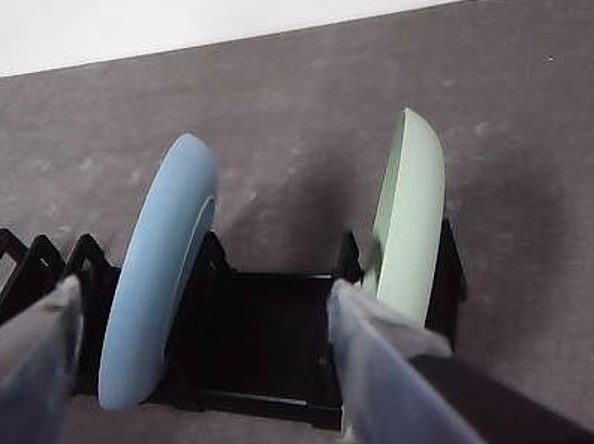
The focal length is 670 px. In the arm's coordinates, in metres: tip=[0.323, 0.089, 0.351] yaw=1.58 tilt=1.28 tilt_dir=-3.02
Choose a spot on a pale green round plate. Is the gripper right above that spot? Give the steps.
Pale green round plate: pixel (404, 216)
Going straight down, the gripper lands: below the image
Offset right in the image: about 0.050 m
Offset up in the image: about 0.146 m
Image right, in the arm's axes = (cos(yaw), sin(yaw)) = (cos(1.58), sin(1.58)) = (-0.009, 1.000)
Image up, in the arm's axes = (-sin(yaw), cos(yaw)) = (-1.000, -0.009)
Move = offset right * image right + offset up * image up = 0.050 * (-0.009, 1.000) + 0.146 * (-1.000, -0.009) = (-0.146, 0.049) m
Target = tip + move = (0.323, 0.089) + (-0.146, 0.049) = (0.177, 0.138) m
Distance to move = sqrt((-0.146)^2 + 0.049^2) = 0.154 m
Lined up (within 0.02 m)? 0.154 >= 0.02, so no
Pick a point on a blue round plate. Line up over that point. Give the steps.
Blue round plate: pixel (154, 271)
Going straight down, the gripper lands: below the image
Offset right in the image: about -0.089 m
Offset up in the image: about 0.177 m
Image right, in the arm's axes = (cos(yaw), sin(yaw)) = (cos(1.58), sin(1.58)) = (-0.009, 1.000)
Image up, in the arm's axes = (-sin(yaw), cos(yaw)) = (-1.000, -0.009)
Move = offset right * image right + offset up * image up = -0.089 * (-0.009, 1.000) + 0.177 * (-1.000, -0.009) = (-0.176, -0.091) m
Target = tip + move = (0.323, 0.089) + (-0.176, -0.091) = (0.147, -0.002) m
Distance to move = sqrt((-0.176)^2 + (-0.091)^2) = 0.198 m
Lined up to begin with (within 0.02 m)? 0.198 >= 0.02, so no
